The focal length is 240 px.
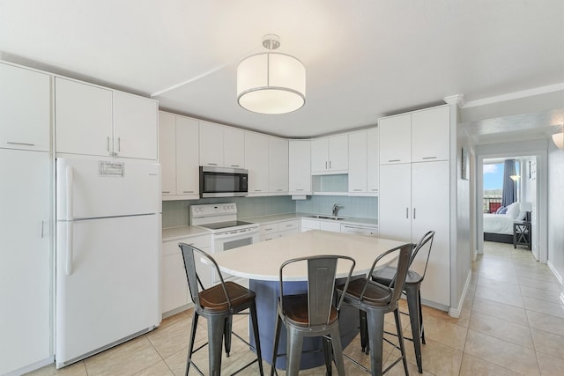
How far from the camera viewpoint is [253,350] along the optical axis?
6.91 feet

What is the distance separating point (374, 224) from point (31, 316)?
3745mm

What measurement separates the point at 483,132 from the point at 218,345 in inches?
173

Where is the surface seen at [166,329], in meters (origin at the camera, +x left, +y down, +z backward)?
(1.20, 1.47, -2.52)

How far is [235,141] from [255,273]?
8.95 ft

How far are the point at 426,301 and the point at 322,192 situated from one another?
2384 mm

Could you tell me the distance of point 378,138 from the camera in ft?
11.3

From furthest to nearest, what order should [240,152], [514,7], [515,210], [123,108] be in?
[515,210]
[240,152]
[123,108]
[514,7]

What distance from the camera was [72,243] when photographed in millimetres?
1976

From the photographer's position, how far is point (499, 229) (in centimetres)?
635

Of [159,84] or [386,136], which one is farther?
[386,136]

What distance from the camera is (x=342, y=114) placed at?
3.35m

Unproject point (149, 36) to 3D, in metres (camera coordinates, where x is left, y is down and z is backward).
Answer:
(0.88, -1.00, -1.61)

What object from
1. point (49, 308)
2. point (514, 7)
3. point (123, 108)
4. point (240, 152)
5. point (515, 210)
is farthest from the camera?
point (515, 210)

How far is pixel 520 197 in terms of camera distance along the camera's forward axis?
7.50 metres

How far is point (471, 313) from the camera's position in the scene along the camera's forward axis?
2795 mm

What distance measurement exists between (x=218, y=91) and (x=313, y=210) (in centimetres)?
323

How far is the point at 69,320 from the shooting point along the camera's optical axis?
1974 millimetres

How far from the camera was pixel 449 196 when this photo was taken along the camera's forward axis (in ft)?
8.82

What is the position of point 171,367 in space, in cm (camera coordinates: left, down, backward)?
(90, 146, -198)

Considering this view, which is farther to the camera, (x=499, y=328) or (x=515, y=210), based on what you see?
(x=515, y=210)

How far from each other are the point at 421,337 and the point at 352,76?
8.19 ft

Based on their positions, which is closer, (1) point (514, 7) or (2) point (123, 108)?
(1) point (514, 7)
